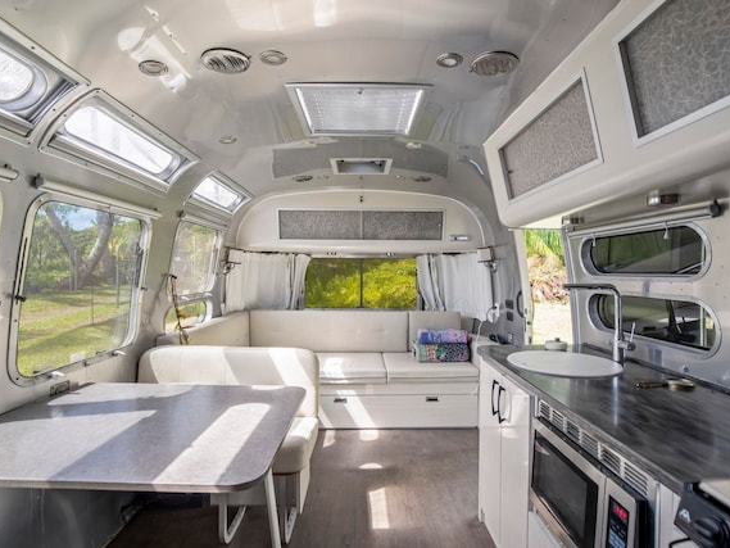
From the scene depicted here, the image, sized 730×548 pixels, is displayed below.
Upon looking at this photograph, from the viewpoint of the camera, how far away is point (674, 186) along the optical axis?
1235 mm

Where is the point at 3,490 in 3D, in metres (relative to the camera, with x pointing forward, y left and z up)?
(1.45, 1.33, -0.80)

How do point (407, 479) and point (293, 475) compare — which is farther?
point (407, 479)

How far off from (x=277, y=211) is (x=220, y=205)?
724mm

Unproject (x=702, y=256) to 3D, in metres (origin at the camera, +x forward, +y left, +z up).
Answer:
(1.51, -1.28, 0.07)

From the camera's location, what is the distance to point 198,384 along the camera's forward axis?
2.20 m

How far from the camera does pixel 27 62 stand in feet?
4.15

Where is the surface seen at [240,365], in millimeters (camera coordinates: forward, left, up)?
(2374, 748, -547)

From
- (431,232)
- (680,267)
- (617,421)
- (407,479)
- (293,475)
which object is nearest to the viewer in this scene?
(617,421)

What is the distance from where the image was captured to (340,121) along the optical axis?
6.88 feet

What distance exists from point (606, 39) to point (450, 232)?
9.73 ft

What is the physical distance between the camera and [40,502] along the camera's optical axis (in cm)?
163

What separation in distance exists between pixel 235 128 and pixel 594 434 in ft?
6.78

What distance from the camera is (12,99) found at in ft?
4.48

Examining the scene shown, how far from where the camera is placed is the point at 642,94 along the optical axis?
108 cm

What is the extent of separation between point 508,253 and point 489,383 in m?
1.62

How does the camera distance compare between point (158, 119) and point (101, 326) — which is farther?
point (101, 326)

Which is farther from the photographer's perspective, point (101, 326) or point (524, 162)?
point (101, 326)

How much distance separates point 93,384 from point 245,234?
88.1 inches

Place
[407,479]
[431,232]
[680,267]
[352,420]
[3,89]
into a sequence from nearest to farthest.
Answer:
[3,89], [680,267], [407,479], [352,420], [431,232]

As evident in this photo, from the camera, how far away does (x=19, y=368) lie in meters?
1.65

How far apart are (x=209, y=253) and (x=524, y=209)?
283cm

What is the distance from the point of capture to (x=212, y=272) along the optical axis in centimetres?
369
